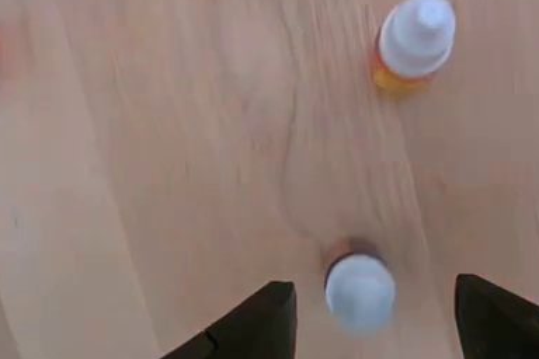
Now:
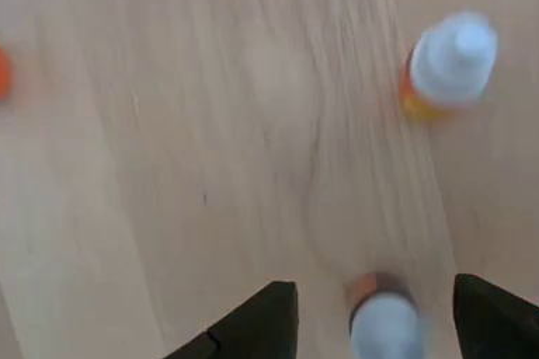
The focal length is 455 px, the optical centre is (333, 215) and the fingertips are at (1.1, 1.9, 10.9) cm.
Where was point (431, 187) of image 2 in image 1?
[401, 157]
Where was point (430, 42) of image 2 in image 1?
[396, 17]
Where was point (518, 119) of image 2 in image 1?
[481, 93]
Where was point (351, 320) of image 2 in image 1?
[326, 280]
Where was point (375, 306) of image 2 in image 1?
[348, 266]
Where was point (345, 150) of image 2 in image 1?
[321, 123]
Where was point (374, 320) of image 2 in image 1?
[347, 279]
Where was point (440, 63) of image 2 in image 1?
[405, 37]
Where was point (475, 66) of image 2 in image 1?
[437, 38]
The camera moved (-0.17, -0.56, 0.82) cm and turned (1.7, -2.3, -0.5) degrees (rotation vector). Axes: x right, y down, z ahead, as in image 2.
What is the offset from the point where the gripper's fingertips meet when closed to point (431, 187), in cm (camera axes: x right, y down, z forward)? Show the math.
In image 1: (401, 157)
Lens distortion: small
Without the rotation = (401, 157) rotated by (-1.7, 2.3, 0.5) degrees = (420, 171)
Shift in y = 171 - 187 = -16 px
Pixels from centre = 171 - 215 = -44 px
Depth = (focal length · move down - pixels from centre · move ahead) / shift = (455 · (-0.56) - (-44) · 0.82) / (-16) = (-254.8 - (-36.08)) / (-16) = -218.72 / (-16) = 13.7 cm
Right of the camera = (x - centre x) · depth / focal length = (431 - 333) · 13.7 / 455 = 3.0 cm
Down from the camera = (y - centre y) · depth / focal length = (187 - 215) · 13.7 / 455 = -0.8 cm
From the fingertips = (right, down, depth) - fingertips = (3.0, -0.8, 13.7) - (1.1, 1.9, 10.9) = (1.9, -2.7, 2.8) cm
Between the fingers? no
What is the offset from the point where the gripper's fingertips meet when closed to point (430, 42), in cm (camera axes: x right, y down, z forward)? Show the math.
In image 1: (396, 17)
Lens distortion: small
Without the rotation = (396, 17) rotated by (-1.7, 2.3, 0.5) degrees = (415, 32)
Shift in x = 415 - 430 = -15 px
Pixels from centre = 415 - 333 = 82 px
Depth = (focal length · move right - pixels from centre · move ahead) / shift = (455 · (-0.17) - 82 · 0.82) / (-15) = (-77.35 - 67.24) / (-15) = -144.59 / (-15) = 9.6 cm
Right of the camera = (x - centre x) · depth / focal length = (430 - 333) · 9.6 / 455 = 2.0 cm
Down from the camera = (y - centre y) · depth / focal length = (42 - 215) · 9.6 / 455 = -3.7 cm
From the fingertips = (right, down, depth) - fingertips = (2.0, -3.7, 9.6) - (1.1, 1.9, 10.9) = (0.9, -5.6, -1.3) cm
Between the fingers? no
